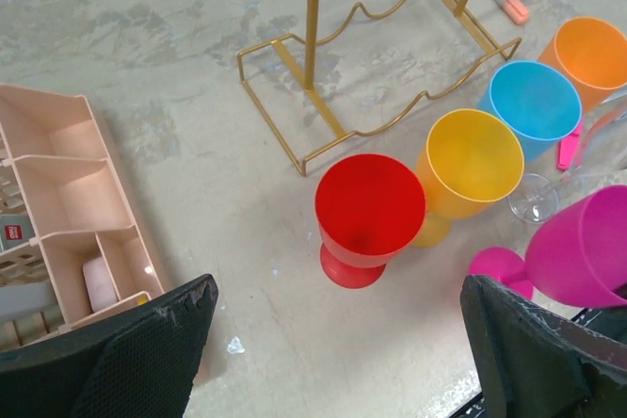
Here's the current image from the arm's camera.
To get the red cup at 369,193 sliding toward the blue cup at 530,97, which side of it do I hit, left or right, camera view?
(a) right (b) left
b
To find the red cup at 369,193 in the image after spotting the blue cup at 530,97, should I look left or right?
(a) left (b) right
a
